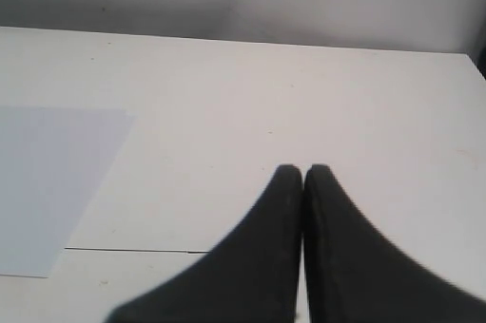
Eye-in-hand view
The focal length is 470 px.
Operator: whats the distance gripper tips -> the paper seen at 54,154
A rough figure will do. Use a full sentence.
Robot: The distance separating the paper seen at 54,154 from the fingertips is 16 in.
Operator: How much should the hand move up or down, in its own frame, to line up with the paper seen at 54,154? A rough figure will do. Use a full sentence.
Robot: The TCP, moving up or down in the tool frame to center on the paper seen at 54,154, needs to go 6 in down.
